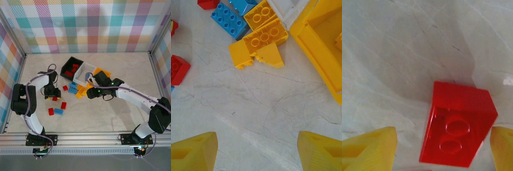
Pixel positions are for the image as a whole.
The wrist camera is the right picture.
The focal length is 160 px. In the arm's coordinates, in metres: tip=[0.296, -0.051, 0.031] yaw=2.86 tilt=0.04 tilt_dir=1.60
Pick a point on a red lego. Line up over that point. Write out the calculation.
Red lego: pixel (456, 125)
Going straight down, the gripper lands at: (443, 134)
Error right in the picture ≈ 0.006 m
Error up in the picture ≈ 0.018 m
Picture right, in the arm's axes = (cos(yaw), sin(yaw)) = (cos(2.86), sin(2.86)) = (-0.961, 0.278)
Picture up, in the arm's axes = (-sin(yaw), cos(yaw)) = (-0.278, -0.961)
Move = error right × picture right + error up × picture up = 0.006 × (-0.961, 0.278) + 0.018 × (-0.278, -0.961) = (-0.011, -0.016) m
Goal = tip + move = (0.296, -0.051) + (-0.011, -0.016) = (0.285, -0.067) m
Distance to move = √((-0.011)² + (-0.016)²) = 0.019 m
Lined up before the move (within 0.02 m)? 0.019 < 0.02, so yes
